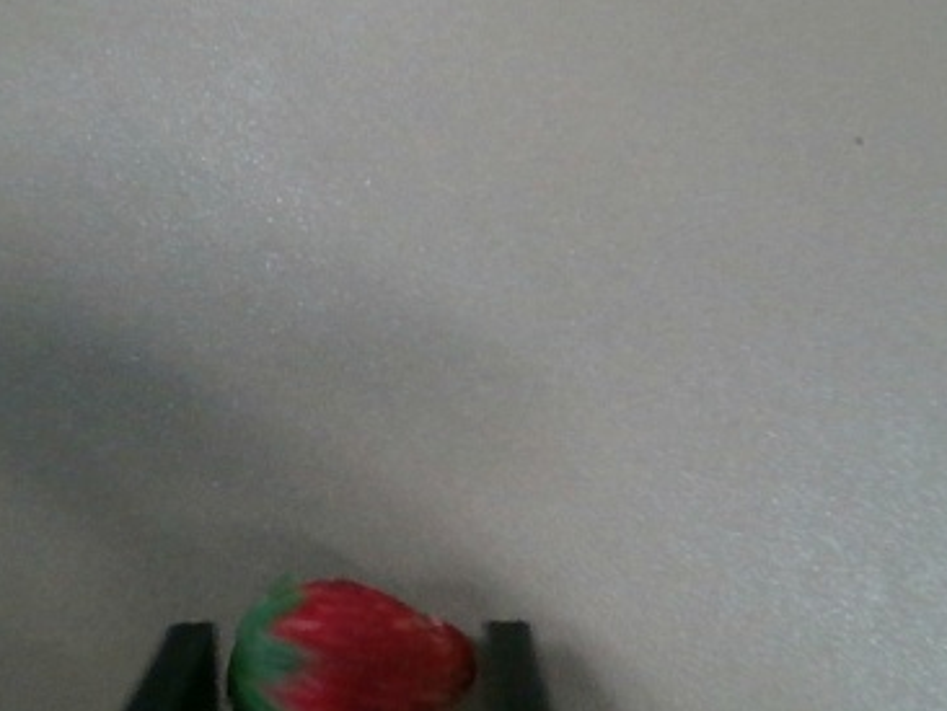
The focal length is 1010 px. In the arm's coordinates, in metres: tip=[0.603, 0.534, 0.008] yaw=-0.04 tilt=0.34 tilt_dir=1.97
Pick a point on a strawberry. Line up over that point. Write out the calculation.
Strawberry: at (342, 673)
Spot straight below the gripper: (349, 673)
Gap right in the picture: about 0.005 m
Gap up in the picture: about 0.004 m
Picture right, in the arm's axes = (cos(yaw), sin(yaw)) = (cos(-0.04), sin(-0.04)) = (0.999, -0.040)
Picture up, in the arm's axes = (-sin(yaw), cos(yaw)) = (0.040, 0.999)
Move = gap right * picture right + gap up * picture up = 0.005 * (0.999, -0.040) + 0.004 * (0.040, 0.999) = (0.005, 0.004) m
Goal = tip + move = (0.603, 0.534) + (0.005, 0.004) = (0.608, 0.538) m
Distance to move = sqrt(0.005^2 + 0.004^2) = 0.006 m
Lined up already (within 0.02 m)? 0.006 < 0.02, so yes
